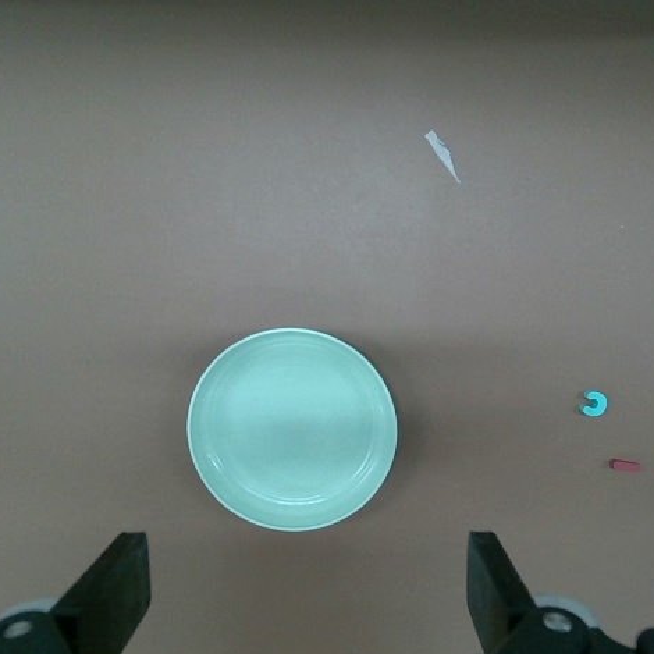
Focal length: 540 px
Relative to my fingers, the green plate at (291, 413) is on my left.
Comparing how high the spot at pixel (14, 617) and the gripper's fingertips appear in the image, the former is lower.
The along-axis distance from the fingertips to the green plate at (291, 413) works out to 35.9 cm.
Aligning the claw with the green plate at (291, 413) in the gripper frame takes 4.1 cm left and 4.1 cm down.
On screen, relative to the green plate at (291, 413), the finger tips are lower.
